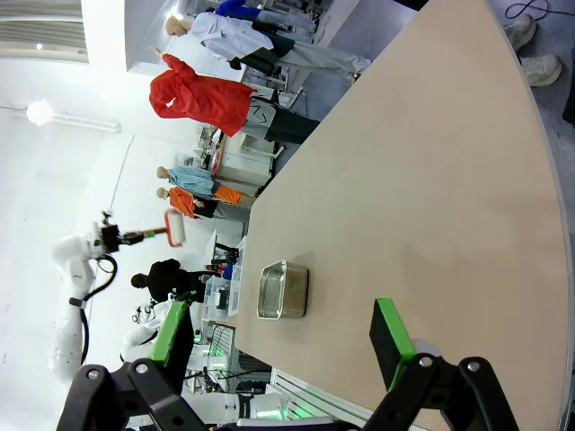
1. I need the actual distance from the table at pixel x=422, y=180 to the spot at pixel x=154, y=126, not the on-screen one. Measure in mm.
Roughly 5558 millimeters in a straight line.
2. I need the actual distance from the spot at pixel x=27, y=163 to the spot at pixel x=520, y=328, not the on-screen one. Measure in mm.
Roughly 6349 millimeters in a straight line.
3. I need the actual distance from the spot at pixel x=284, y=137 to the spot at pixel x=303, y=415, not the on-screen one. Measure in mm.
Roughly 2229 millimeters in a straight line.
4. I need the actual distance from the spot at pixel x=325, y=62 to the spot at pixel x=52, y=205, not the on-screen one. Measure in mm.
Roughly 4783 millimeters in a straight line.
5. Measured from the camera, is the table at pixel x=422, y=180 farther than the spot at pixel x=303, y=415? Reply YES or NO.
NO
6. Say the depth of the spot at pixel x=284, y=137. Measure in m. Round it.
Looks like 2.68 meters.
